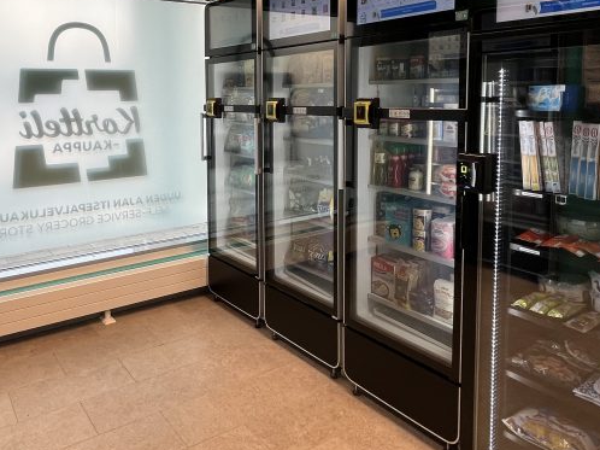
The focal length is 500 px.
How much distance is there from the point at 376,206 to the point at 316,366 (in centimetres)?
111

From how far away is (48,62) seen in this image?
3369mm

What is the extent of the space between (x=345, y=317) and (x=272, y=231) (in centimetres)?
86

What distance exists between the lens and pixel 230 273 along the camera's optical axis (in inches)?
158

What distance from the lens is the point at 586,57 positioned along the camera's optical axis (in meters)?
2.06

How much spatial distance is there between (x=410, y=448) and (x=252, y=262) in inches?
65.9

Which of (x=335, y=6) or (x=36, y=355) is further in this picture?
(x=36, y=355)

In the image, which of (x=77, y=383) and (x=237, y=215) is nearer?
(x=77, y=383)

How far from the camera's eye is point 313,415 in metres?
2.94

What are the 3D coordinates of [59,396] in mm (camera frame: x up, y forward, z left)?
(-977, 2964, 1425)

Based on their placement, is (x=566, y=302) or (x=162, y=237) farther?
(x=162, y=237)

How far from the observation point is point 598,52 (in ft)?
6.64

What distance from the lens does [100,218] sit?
3894 millimetres

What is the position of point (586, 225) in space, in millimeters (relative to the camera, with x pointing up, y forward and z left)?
(31, 2200, -1113)

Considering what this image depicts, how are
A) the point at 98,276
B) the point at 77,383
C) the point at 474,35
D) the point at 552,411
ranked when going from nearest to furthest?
the point at 474,35
the point at 552,411
the point at 77,383
the point at 98,276

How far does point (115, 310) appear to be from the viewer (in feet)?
13.1

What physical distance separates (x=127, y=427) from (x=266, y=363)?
97 centimetres

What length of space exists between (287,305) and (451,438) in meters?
1.24

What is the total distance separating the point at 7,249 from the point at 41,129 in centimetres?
91

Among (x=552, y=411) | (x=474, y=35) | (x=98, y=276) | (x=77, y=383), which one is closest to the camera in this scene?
(x=474, y=35)

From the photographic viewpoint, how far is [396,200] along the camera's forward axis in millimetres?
3005

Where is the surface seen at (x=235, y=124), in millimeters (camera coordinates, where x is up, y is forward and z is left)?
(840, 4006, 551)

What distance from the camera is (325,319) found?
3207mm
